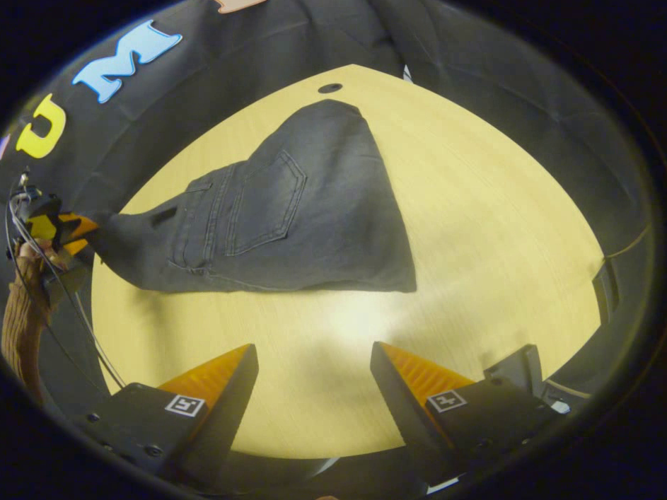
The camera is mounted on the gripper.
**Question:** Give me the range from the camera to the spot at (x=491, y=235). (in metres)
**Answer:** That's 0.185m.

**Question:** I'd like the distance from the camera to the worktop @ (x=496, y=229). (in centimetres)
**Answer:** Looks like 18.5cm.

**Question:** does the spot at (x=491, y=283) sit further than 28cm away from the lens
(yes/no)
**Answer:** no

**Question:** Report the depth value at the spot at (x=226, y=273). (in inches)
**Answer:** Roughly 8.9in.

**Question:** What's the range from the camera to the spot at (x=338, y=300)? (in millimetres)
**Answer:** Around 211mm.

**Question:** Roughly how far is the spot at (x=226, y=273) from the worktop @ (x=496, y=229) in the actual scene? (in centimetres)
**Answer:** Approximately 28.8cm.

